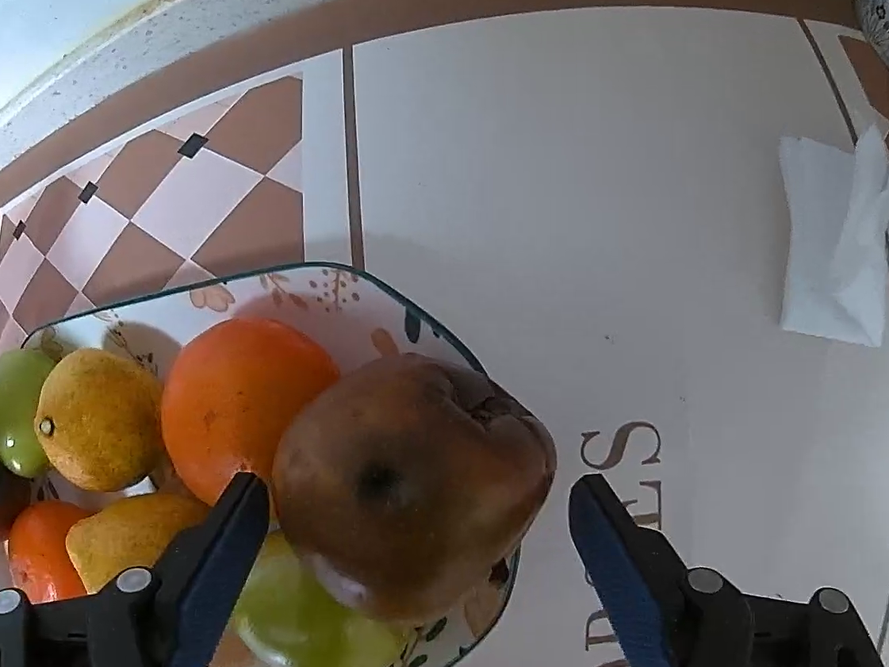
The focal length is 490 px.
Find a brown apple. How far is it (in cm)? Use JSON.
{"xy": [413, 488], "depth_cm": 8.2}
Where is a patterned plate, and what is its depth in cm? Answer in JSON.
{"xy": [294, 289], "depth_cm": 16.1}
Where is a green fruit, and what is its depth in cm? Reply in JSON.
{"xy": [310, 638], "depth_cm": 12.1}
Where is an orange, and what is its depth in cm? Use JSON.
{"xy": [247, 400], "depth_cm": 12.8}
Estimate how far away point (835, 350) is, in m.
0.137
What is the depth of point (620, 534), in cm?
7.8
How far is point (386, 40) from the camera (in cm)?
18.7
